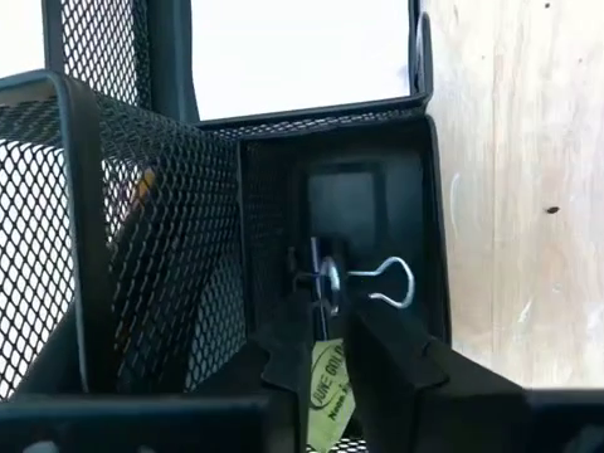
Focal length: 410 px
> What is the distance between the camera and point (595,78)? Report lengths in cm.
Its depth is about 12.5 cm.
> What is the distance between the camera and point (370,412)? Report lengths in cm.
Its depth is about 8.2 cm.
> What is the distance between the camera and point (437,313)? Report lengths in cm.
Its depth is about 13.6 cm.
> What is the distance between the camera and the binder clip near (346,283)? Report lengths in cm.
Its depth is about 14.0 cm.
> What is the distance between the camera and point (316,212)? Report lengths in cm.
Its depth is about 14.2 cm.
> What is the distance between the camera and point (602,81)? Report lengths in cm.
Its depth is about 12.4 cm.
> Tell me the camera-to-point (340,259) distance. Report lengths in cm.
Maybe 13.9 cm.
